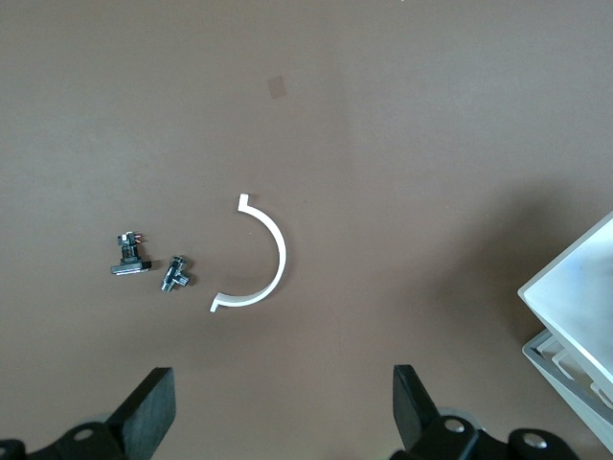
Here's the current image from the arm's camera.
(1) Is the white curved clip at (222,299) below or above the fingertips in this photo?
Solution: above
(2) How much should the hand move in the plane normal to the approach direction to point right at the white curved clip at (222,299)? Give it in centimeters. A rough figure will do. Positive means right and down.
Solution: (-13, 8)
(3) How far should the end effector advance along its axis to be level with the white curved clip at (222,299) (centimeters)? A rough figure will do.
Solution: 42
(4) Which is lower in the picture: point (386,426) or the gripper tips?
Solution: point (386,426)
